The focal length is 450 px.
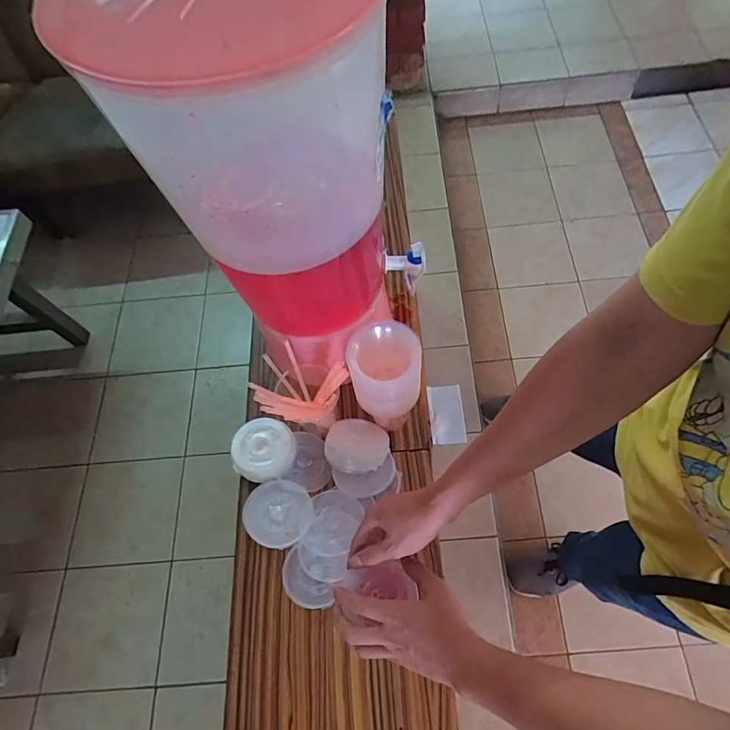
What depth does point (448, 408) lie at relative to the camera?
1321 millimetres

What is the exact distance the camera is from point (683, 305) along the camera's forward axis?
0.308m

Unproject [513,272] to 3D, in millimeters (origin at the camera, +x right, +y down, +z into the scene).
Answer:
(552, -331, 1652)

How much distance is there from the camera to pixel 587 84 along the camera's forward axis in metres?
2.053

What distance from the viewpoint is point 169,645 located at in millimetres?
1119

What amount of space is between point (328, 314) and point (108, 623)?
1.100 m

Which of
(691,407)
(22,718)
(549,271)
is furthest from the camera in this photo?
(549,271)

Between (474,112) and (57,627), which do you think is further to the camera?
(474,112)

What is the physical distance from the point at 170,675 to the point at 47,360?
3.641ft

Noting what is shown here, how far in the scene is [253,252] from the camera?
47.5 cm

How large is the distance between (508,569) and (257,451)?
0.838 meters

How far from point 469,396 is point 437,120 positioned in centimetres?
132.8

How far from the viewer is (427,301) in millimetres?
1505

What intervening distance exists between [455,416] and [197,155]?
3.477 ft

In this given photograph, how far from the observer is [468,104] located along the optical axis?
6.782 ft

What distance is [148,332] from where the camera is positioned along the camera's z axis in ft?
5.196

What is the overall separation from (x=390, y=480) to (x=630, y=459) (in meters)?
0.325

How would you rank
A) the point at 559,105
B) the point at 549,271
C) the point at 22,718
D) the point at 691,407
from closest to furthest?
the point at 691,407 < the point at 22,718 < the point at 549,271 < the point at 559,105

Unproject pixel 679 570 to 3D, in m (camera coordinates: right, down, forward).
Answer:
(0.339, 0.222, 0.438)

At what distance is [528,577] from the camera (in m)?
1.123

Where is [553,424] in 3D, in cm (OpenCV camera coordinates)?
(17.7, 5.7, 40.2)

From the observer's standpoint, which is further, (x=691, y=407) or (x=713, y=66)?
(x=713, y=66)

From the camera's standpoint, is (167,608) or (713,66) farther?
(713,66)
